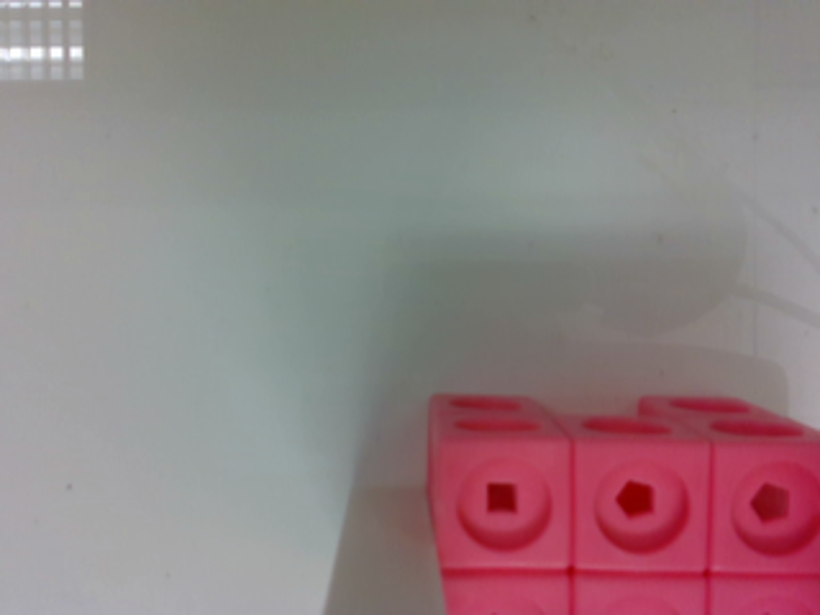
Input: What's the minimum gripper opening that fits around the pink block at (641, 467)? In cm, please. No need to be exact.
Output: 2 cm
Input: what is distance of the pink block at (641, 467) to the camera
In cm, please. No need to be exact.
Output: 11 cm
